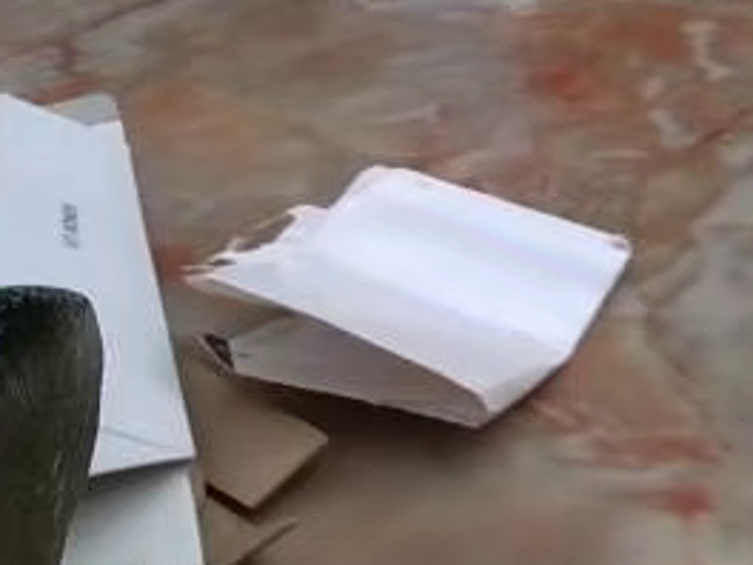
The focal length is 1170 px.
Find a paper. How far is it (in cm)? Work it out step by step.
Pixel: (434, 298)
Endpoints: (227, 251), (583, 331)
Span in pixels = sqrt((583 - 227)**2 + (331 - 251)**2) = 365 px
True span ~ 10.3 cm
Distance = focal length * true span / span in pixels = 1170 * 10.3 / 365 = 33.0 cm
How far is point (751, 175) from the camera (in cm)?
38.6
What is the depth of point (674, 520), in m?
0.251
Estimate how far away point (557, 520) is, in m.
0.257
